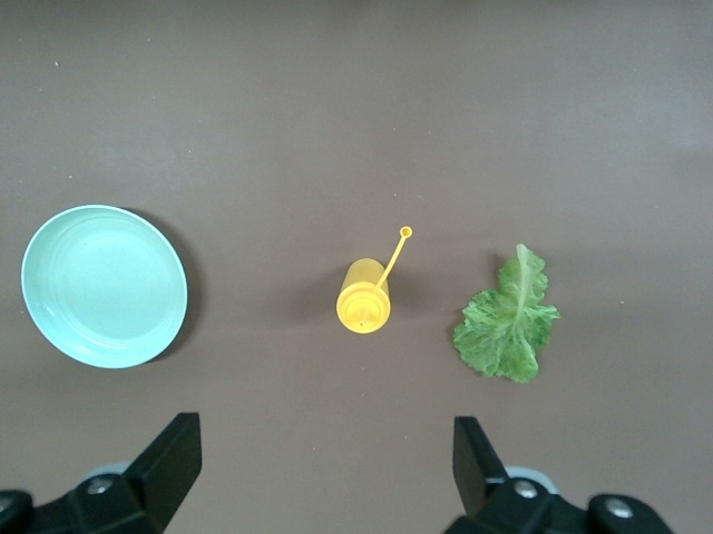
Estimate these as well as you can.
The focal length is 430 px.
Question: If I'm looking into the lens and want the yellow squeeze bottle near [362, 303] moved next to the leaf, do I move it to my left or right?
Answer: Left.

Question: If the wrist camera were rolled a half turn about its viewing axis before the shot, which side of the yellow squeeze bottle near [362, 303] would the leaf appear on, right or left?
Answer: Left.

